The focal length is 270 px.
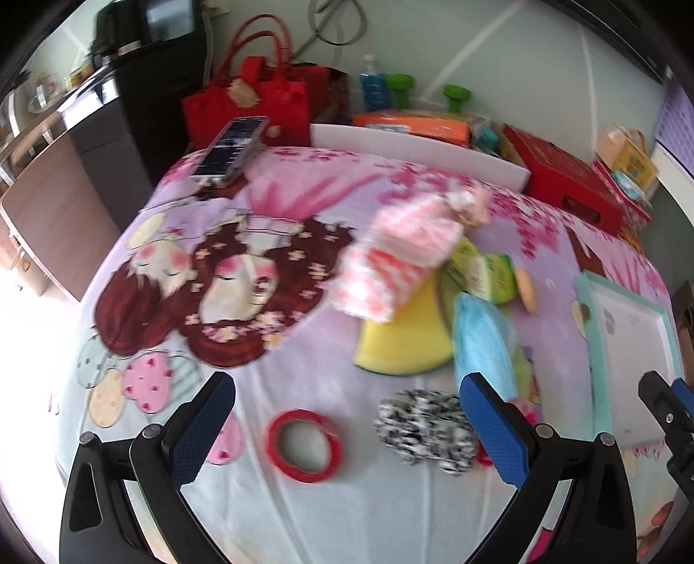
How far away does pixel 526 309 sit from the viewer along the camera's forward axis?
247mm

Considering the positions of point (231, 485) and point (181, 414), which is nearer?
point (181, 414)

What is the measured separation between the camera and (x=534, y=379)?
186 mm

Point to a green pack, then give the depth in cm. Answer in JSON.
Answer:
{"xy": [486, 271], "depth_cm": 21.3}

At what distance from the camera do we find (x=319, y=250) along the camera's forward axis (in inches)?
10.94

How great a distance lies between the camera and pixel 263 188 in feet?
1.118

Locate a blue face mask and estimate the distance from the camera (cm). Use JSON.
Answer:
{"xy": [482, 343], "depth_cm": 16.8}

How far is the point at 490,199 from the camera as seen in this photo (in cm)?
35.3

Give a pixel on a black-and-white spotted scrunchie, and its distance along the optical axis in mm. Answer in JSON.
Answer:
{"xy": [423, 427], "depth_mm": 151}

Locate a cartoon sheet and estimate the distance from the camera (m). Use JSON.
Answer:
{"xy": [182, 278], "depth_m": 0.250}

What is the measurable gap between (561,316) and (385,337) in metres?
0.236

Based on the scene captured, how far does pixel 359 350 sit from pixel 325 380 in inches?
1.64

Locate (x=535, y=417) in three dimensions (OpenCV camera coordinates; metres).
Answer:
(0.156, 0.097, 0.162)

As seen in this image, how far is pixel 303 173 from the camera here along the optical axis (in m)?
0.363

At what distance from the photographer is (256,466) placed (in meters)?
0.166

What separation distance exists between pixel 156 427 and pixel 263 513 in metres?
0.144

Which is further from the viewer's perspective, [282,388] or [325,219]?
[325,219]

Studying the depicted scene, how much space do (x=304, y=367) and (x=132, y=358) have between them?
18.2 cm

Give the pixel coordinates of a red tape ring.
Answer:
[304,445]

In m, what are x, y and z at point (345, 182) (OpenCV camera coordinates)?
(0.000, -0.162, 0.350)

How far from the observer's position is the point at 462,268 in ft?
0.817

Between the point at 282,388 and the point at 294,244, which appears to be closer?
the point at 282,388

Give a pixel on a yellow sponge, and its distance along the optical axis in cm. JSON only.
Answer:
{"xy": [401, 347], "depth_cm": 18.9}
